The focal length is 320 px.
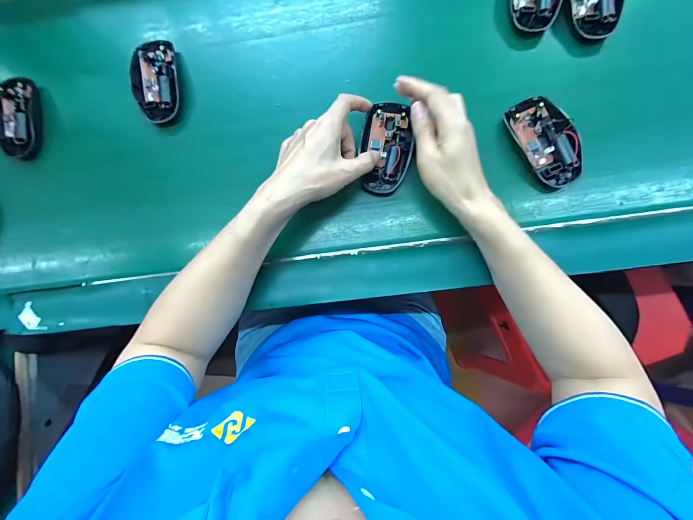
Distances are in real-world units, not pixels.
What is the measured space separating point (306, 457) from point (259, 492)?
0.03 meters

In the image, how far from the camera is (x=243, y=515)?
15.4cm

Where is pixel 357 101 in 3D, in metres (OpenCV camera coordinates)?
(0.011, -0.170, 0.339)

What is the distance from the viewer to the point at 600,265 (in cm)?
35.3

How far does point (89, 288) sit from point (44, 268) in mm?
60

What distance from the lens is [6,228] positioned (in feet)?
1.37

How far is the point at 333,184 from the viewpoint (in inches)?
12.34

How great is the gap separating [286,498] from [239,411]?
87 millimetres

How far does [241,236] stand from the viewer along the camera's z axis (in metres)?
0.30

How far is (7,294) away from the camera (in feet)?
1.30

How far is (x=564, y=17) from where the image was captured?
0.36 metres

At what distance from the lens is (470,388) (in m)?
1.04

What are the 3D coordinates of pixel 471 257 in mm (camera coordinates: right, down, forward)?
(139, -3, 352)

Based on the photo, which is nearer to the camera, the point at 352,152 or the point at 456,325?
the point at 352,152

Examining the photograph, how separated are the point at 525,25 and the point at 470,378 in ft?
3.17

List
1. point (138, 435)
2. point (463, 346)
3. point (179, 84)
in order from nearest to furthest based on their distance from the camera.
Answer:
point (138, 435) → point (179, 84) → point (463, 346)

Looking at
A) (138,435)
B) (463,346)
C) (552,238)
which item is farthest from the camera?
(463,346)

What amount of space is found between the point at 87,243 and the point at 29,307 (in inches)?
4.27

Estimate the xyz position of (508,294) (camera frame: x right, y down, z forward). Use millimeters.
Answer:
(163, 35, 319)

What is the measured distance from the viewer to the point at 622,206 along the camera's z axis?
0.35 m

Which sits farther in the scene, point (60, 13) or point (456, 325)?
point (456, 325)

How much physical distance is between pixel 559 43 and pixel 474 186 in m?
0.24

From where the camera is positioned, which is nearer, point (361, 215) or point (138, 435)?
point (138, 435)
